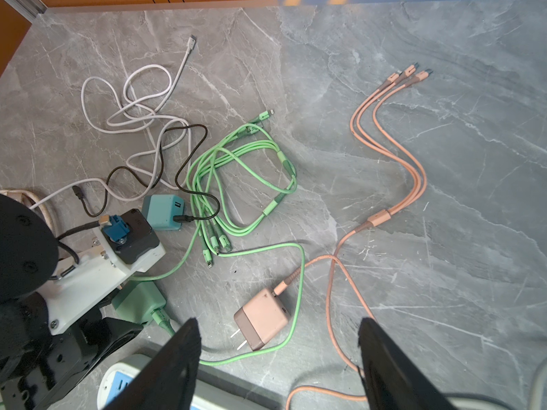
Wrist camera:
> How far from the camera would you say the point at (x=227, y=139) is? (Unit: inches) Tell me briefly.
12.3 inches or so.
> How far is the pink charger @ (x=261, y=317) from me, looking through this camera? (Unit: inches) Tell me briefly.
Roughly 9.3 inches.
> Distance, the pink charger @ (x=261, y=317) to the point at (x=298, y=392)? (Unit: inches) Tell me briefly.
About 3.1 inches.
